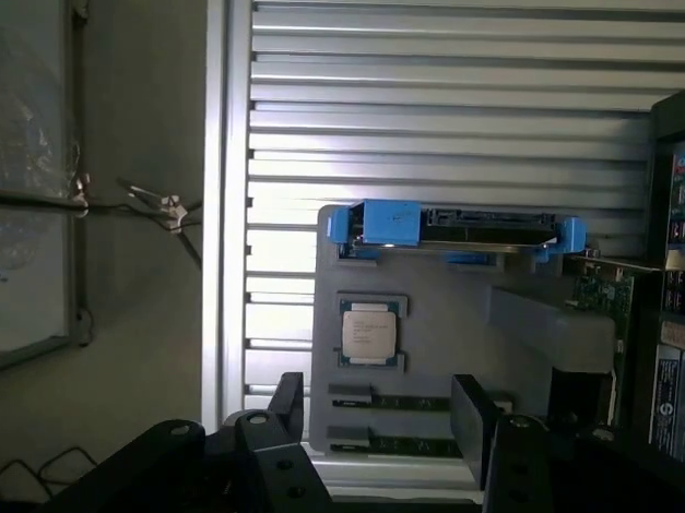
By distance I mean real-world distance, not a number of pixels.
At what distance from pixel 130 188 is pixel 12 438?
82.6 cm

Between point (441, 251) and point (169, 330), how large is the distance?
1.032 metres

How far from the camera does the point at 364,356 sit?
0.341 m

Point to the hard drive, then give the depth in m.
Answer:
(461, 228), 0.203 m

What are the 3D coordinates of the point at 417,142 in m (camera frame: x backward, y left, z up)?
(-0.356, -0.062, 0.094)

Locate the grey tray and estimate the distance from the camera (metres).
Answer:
(446, 318), 0.352 metres

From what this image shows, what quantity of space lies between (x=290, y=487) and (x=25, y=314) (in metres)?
1.249

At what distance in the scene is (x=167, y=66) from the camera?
45.41 inches

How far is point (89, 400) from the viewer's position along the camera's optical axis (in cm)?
121.0

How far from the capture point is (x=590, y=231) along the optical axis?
0.356m

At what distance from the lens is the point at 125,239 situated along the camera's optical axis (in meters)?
1.183

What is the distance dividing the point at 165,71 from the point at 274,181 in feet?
3.273

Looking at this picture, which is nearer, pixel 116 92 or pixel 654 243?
pixel 654 243

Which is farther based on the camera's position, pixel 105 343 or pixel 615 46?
pixel 105 343

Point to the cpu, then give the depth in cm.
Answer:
(368, 332), 34.1 cm

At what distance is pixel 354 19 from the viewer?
1.163ft

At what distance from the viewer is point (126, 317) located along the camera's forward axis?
1.193 meters

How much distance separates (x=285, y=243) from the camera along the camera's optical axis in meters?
0.362

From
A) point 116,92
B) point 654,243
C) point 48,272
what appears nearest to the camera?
point 654,243

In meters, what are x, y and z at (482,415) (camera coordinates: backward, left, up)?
(-0.109, -0.036, -0.041)
